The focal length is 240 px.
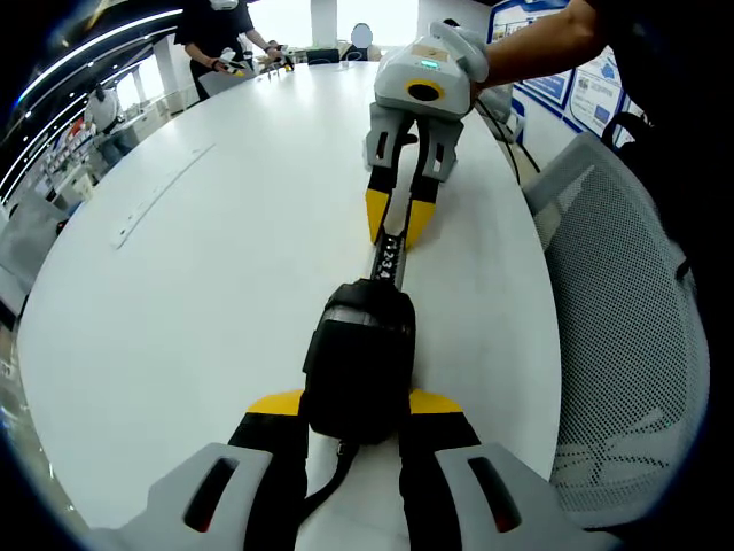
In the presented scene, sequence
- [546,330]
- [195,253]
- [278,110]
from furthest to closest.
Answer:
[278,110], [195,253], [546,330]

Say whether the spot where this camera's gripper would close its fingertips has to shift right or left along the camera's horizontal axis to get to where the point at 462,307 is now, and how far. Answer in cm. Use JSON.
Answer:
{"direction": "right", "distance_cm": 8.6}

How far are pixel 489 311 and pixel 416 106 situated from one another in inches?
7.51

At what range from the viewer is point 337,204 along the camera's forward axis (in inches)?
10.52

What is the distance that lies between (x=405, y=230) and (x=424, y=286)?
5.7 centimetres

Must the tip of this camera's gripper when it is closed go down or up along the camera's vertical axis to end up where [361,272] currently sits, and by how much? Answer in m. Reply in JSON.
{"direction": "up", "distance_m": 0.066}

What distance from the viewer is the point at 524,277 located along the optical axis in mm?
220

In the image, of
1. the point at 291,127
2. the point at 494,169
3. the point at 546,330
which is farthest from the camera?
the point at 291,127

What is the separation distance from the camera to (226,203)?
0.901ft

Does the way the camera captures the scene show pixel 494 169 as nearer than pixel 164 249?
No

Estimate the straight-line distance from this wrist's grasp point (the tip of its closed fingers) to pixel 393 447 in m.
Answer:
0.062

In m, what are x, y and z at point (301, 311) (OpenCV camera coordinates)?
(-0.052, 0.026, 0.197)

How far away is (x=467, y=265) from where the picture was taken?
226mm

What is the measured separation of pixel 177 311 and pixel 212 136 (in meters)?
0.484

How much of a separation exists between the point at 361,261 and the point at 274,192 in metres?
0.158

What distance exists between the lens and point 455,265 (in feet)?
0.740

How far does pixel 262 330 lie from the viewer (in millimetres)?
187

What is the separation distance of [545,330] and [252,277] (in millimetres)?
293

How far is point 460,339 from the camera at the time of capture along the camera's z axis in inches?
7.37

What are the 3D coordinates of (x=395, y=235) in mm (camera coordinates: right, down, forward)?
(31, -43, 228)

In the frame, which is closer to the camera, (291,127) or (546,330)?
(546,330)

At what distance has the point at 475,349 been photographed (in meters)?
0.182

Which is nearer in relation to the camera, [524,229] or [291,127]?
[524,229]

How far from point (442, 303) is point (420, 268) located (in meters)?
0.040

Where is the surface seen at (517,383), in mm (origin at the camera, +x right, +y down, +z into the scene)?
(134, 89, 164)

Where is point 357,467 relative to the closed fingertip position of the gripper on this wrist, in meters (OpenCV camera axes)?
(-0.007, 0.068, 0.012)

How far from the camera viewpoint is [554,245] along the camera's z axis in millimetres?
251
